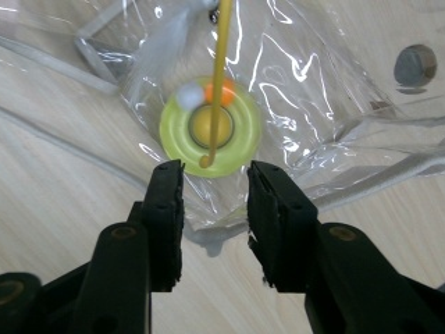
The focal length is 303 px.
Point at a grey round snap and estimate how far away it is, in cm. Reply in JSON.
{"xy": [416, 64], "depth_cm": 31.9}
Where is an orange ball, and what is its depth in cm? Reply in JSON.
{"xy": [230, 89], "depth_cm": 26.4}
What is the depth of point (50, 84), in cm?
28.4
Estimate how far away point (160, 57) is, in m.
0.290
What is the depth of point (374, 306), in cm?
4.9
